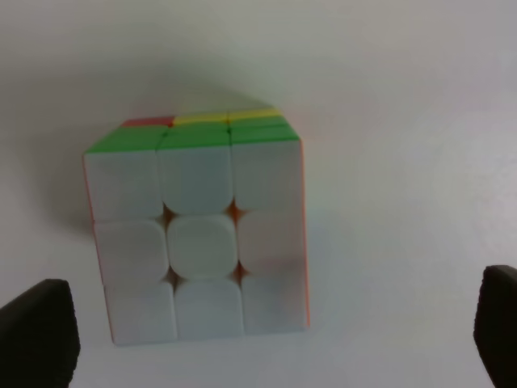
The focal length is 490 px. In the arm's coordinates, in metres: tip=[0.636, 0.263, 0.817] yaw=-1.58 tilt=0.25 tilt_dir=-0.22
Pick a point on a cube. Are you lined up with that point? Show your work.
Cube: at (199, 243)
Going straight down, the gripper lands at: (271, 288)
Offset right in the image ≈ -0.019 m
Offset up in the image ≈ 0.014 m
Image right, in the arm's axes = (cos(yaw), sin(yaw)) = (cos(-1.58), sin(-1.58)) = (-0.009, -1.000)
Image up, in the arm's axes = (-sin(yaw), cos(yaw)) = (1.000, -0.009)
Move = offset right · image right + offset up · image up = -0.019 · (-0.009, -1.000) + 0.014 · (1.000, -0.009) = (0.014, 0.019) m
Goal = tip + move = (0.636, 0.263) + (0.014, 0.019) = (0.650, 0.282) m
Length of the move = √(0.014² + 0.019²) = 0.024 m
Lined up (within 0.02 m)? 0.024 ≥ 0.02, so no
